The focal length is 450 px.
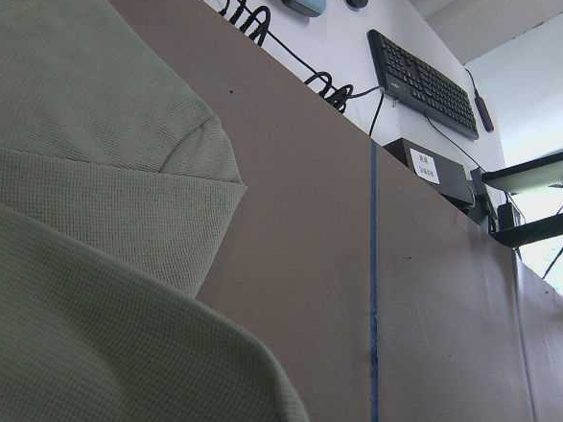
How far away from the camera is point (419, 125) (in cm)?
94.4

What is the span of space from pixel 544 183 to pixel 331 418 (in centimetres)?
58.9

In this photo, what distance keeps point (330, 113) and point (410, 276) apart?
0.21 metres

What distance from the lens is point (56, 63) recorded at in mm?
289

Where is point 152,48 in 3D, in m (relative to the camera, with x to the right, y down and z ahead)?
(-0.102, -0.128, 0.353)

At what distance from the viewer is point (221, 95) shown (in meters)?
0.39

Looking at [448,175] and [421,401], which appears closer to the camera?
[421,401]

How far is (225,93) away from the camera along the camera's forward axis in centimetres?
39.8

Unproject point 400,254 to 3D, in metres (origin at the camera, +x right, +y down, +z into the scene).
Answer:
(0.140, 0.051, 0.526)

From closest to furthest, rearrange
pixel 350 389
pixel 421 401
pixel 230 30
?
pixel 350 389
pixel 230 30
pixel 421 401

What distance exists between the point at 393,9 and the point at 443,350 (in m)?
0.83

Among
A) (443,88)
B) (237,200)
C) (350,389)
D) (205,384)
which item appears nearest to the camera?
(205,384)

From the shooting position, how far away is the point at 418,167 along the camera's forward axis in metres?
0.73

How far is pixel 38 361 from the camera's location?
189 millimetres

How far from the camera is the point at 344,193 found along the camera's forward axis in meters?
0.48

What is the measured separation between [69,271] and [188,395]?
7.8 cm

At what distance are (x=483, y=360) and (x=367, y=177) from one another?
300mm

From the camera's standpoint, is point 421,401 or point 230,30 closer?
point 230,30

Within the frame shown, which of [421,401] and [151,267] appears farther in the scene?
[421,401]

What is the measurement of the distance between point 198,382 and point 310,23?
695 mm

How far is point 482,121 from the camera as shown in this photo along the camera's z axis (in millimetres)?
1294

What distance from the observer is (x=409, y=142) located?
728 mm

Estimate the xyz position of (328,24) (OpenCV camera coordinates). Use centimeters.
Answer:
(8.3, -33.0, 79.7)
